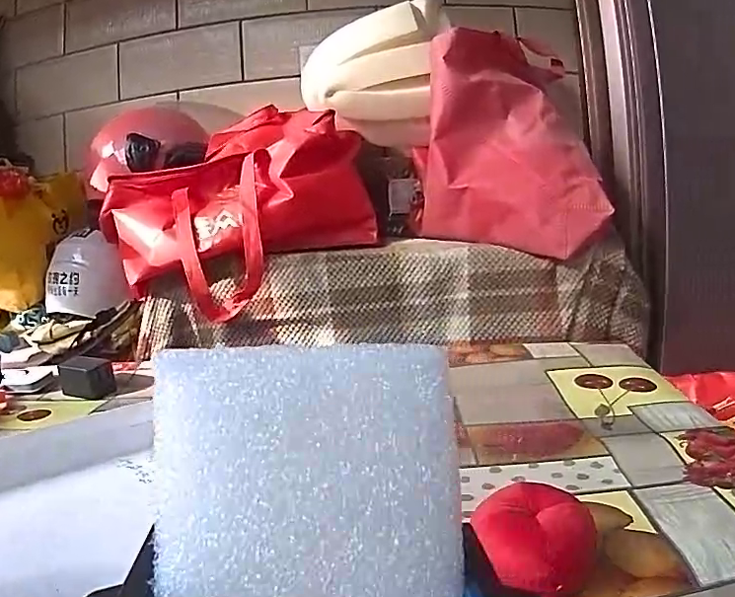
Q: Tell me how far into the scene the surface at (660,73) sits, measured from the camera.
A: 74.9 cm.
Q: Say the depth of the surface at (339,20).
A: 113.3 cm.
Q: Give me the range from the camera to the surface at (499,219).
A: 79.8 cm.
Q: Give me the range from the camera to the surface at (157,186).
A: 88.1 cm.
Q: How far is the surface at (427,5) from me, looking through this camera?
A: 92.0 cm.
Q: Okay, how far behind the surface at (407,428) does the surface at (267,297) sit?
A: 76.5 cm.
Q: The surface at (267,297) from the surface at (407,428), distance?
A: 78.0 cm.
